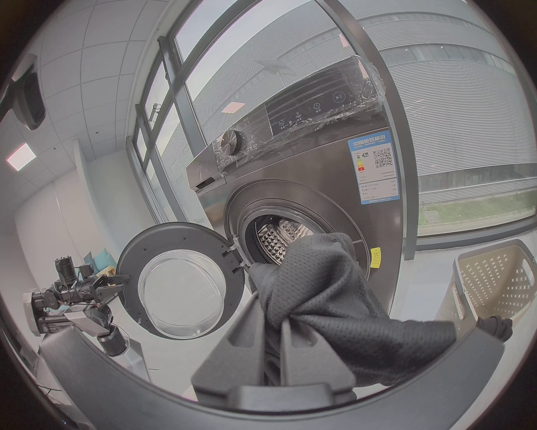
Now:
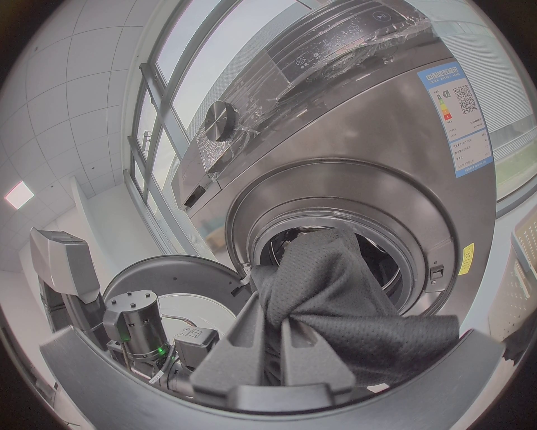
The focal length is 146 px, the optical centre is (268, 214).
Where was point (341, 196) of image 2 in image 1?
[295, 202]
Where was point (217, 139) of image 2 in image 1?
[229, 154]
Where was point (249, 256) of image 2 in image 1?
[238, 230]
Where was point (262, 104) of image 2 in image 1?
[257, 142]
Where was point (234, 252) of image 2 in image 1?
[228, 227]
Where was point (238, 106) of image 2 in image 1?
[244, 136]
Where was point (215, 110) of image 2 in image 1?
[228, 135]
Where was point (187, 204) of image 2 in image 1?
[198, 186]
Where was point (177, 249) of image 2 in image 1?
[168, 216]
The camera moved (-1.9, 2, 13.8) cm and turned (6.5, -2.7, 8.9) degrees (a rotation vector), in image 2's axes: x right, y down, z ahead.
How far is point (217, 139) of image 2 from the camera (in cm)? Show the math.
Same point in image 1: (229, 154)
Lens distortion: too large to triangulate
Estimated depth: about 18.6 cm
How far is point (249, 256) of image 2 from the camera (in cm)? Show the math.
Same point in image 1: (238, 230)
Lens distortion: small
With the camera's turn undone = (238, 230) rotated by (-6.5, 2.7, -8.9) degrees = (249, 251)
Shift in y = 251 - 256 = -5 px, too small to triangulate
Estimated depth: about 32.4 cm
